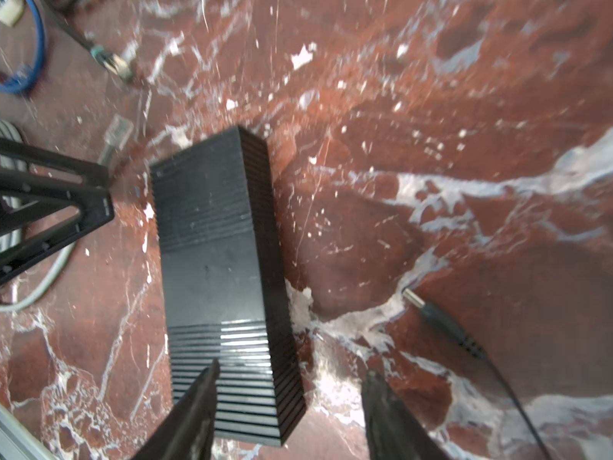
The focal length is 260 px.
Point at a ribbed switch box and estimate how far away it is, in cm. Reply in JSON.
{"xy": [227, 317], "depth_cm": 12.7}
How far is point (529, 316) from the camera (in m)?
0.099
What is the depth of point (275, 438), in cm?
11.2
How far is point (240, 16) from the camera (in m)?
0.163
